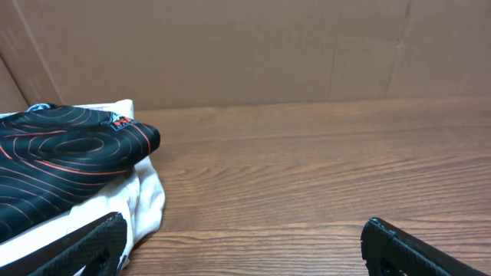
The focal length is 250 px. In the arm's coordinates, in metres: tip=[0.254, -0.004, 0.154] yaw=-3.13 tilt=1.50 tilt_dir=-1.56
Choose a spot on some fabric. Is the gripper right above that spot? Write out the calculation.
Fabric: pixel (132, 195)
Spot straight below the gripper: below the picture
Offset right in the picture ≈ -0.134 m
Offset up in the picture ≈ 0.150 m
Picture right, in the arm's axes = (cos(yaw), sin(yaw)) = (cos(-3.13), sin(-3.13)) = (-1.000, -0.012)
Picture up, in the arm's axes = (-sin(yaw), cos(yaw)) = (0.012, -1.000)
Move = offset right × picture right + offset up × picture up = -0.134 × (-1.000, -0.012) + 0.150 × (0.012, -1.000) = (0.136, -0.148) m
Goal = tip + move = (0.254, -0.004) + (0.136, -0.148) = (0.390, -0.152) m
Distance to move = √(0.136² + (-0.148)²) = 0.201 m
Lined up (within 0.02 m)? 0.201 ≥ 0.02, so no
